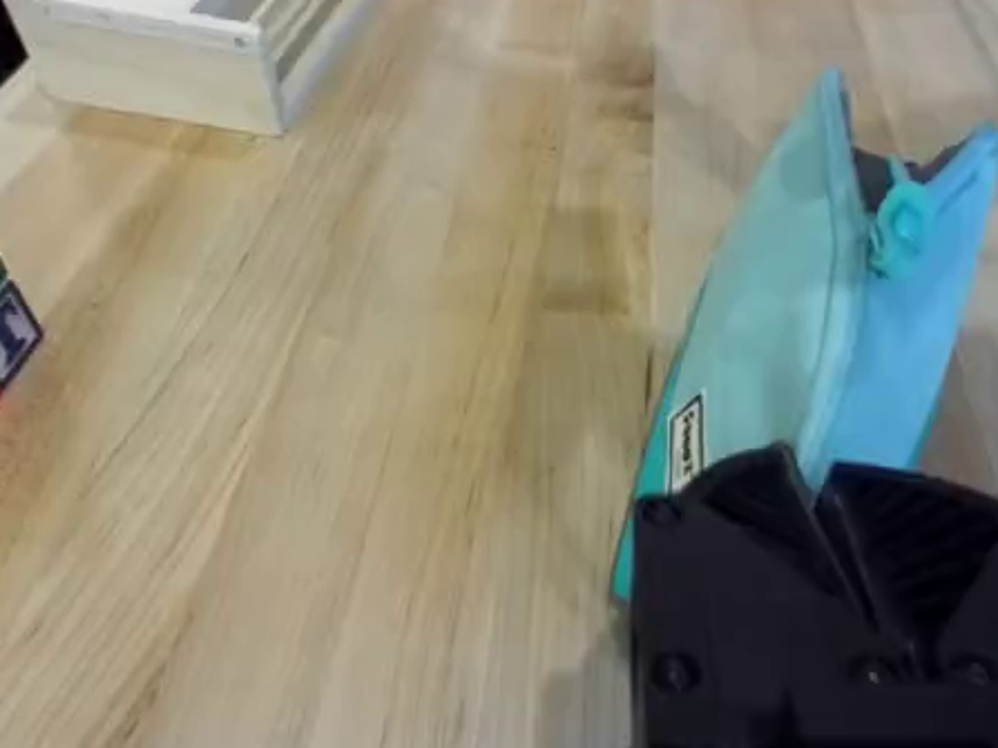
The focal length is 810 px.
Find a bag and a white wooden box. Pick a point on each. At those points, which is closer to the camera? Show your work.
Bag: at (793, 351), depth ≈ 22.5 cm
White wooden box: at (179, 39), depth ≈ 36.0 cm
Compare the depths: 22.5 < 36.0
Closer to the camera: bag
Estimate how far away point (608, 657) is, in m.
0.254
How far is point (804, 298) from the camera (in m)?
0.232
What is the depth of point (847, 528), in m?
0.146
